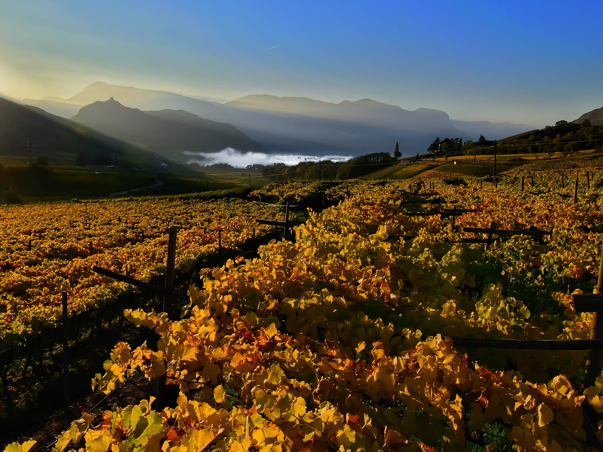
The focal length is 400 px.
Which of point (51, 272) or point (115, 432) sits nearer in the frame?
point (115, 432)

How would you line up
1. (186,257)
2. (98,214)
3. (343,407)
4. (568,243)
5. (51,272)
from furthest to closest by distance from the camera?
(98,214) → (186,257) → (51,272) → (568,243) → (343,407)

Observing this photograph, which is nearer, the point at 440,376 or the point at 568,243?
the point at 440,376

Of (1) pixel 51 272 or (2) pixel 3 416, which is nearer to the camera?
(2) pixel 3 416

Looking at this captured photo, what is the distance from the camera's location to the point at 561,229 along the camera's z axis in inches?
446

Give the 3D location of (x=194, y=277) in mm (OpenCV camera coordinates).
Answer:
(-4322, 2043, 15464)

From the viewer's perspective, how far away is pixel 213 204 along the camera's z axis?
3917cm

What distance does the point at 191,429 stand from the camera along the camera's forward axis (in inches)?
90.5

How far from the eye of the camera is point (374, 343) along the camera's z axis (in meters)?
3.54

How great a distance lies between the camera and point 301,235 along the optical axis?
8.40 metres

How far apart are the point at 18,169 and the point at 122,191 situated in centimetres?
2251

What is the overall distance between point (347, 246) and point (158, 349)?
406 cm

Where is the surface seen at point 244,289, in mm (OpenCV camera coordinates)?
(-646, 678, 4272)

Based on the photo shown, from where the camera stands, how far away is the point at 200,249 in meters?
17.1

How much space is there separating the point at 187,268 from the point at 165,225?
38.5 feet

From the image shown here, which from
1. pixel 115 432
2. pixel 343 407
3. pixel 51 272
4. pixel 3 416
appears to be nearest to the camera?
pixel 115 432

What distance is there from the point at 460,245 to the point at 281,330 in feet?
18.4

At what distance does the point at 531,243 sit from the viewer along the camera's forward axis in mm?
10977

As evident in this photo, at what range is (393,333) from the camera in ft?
14.1

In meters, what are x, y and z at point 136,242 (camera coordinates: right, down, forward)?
(-9.02, 0.94, 20.53)

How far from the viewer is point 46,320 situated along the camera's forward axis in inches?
361

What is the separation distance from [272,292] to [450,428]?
216 cm

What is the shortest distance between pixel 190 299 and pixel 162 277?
10.4 metres
